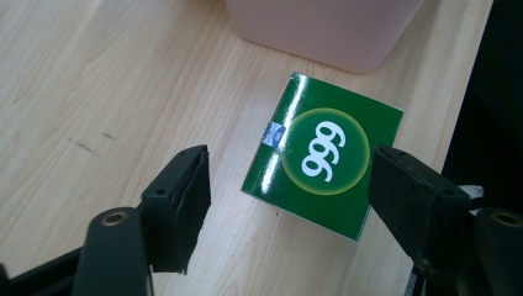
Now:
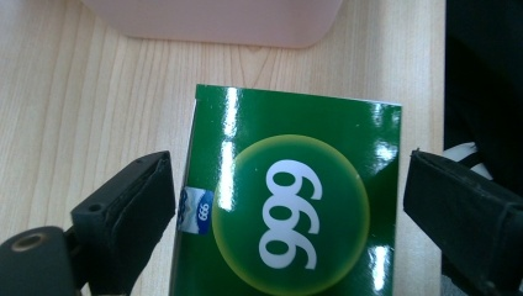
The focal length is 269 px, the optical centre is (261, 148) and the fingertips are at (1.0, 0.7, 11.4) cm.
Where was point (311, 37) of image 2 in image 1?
[365, 67]
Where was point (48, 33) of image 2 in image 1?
[196, 26]
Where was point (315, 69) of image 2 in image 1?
[362, 90]
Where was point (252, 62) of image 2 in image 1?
[320, 74]
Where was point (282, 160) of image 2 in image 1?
[328, 121]
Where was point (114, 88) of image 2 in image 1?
[225, 68]
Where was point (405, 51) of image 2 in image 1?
[432, 93]
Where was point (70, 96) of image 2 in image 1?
[197, 67]
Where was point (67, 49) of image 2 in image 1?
[203, 38]
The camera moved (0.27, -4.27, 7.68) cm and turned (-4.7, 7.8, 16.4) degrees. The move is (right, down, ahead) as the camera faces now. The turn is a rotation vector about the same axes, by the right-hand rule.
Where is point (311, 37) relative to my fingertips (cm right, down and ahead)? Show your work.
In image 1: (365, 67)
Lens distortion: small
Corrected for the turn = (365, 67) rotated by (4.7, -7.8, -16.4) degrees = (298, 25)
Disparity in x = 298 - 311 = -13 px
Pixels from centre = 298 - 261 = 37 px
Depth = (focal length × move right - pixels from centre × move ahead) / disparity = (269 × 0.27 - 37 × 7.68) / (-13) = (72.63 - 284.16) / (-13) = -211.53 / (-13) = 16.3 cm
Right of the camera = (x - centre x) × depth / focal length = (311 - 261) × 16.3 / 269 = 3.0 cm
Down from the camera = (y - centre y) × depth / focal length = (37 - 148) × 16.3 / 269 = -6.7 cm
Offset = (right, down, depth) - fingertips = (3.0, -6.7, 16.3) - (1.0, 0.7, 11.4) = (2.0, -7.4, 4.9) cm
Would the fingertips close on that exact spot? no
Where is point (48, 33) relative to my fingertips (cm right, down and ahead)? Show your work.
In image 1: (196, 26)
Lens distortion: small
Corrected for the turn = (196, 26) rotated by (4.7, -7.8, -16.4) degrees = (114, 23)
Disparity in x = 114 - 48 = 66 px
Pixels from centre = 114 - 261 = -147 px
Depth = (focal length × move right - pixels from centre × move ahead) / disparity = (269 × 0.27 - (-147) × 7.68) / 66 = (72.63 - (-1128.96)) / 66 = 1201.59 / 66 = 18.2 cm
Right of the camera ≈ -14.6 cm
Down from the camera ≈ -7.8 cm
Offset = (right, down, depth) - fingertips = (-14.6, -7.8, 18.2) - (1.0, 0.7, 11.4) = (-15.6, -8.5, 6.8) cm
Would the fingertips close on that exact spot? no
